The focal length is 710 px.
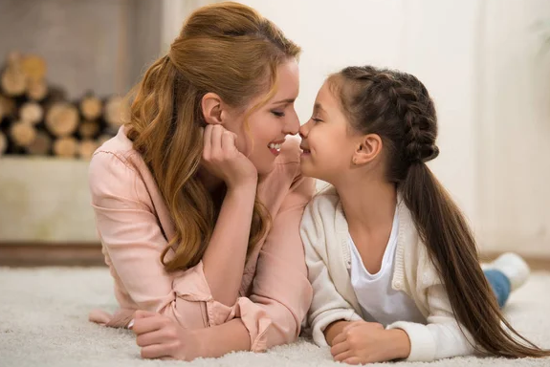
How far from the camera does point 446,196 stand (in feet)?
5.06

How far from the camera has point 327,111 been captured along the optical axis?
1.61 meters

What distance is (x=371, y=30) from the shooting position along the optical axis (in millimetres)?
3414

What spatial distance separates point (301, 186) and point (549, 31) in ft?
8.04

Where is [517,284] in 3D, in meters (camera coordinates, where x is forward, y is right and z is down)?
(2.19, 0.75, 0.31)

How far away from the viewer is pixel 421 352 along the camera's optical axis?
1418 millimetres

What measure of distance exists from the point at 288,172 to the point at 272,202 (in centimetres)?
9

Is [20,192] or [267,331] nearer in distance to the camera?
[267,331]

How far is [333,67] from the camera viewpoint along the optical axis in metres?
3.37

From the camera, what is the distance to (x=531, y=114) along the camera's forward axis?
3.70 meters

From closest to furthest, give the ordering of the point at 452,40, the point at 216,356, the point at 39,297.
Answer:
the point at 216,356, the point at 39,297, the point at 452,40

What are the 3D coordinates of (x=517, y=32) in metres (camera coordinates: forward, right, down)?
(3.66, 1.25, -0.78)

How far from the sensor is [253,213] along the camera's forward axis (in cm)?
165

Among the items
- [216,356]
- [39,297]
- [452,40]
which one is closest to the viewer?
[216,356]

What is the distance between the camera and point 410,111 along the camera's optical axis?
153 centimetres

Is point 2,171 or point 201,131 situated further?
point 2,171

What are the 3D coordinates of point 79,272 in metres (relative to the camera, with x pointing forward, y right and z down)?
(2.77, -0.76, 0.35)

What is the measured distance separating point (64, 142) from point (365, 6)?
1730 mm

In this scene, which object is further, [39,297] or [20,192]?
[20,192]

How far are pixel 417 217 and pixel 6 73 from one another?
2.93 m

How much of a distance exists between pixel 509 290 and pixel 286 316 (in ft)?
2.93

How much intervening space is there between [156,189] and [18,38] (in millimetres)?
2962

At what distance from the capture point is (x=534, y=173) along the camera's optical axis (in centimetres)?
371
